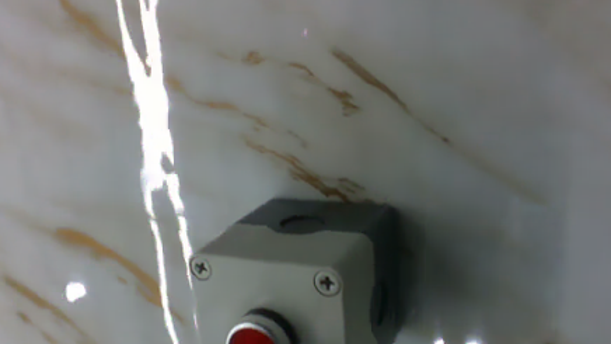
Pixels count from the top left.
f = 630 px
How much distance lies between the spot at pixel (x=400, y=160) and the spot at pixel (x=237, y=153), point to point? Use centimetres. 8.1 cm
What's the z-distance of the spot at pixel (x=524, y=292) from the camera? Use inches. 10.9 in
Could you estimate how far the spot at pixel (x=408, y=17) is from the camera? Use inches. 10.5 in
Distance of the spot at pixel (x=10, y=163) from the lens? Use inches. 14.7 in
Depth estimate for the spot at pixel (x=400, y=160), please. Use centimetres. 28.2 cm
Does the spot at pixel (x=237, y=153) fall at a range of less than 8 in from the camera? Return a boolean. false
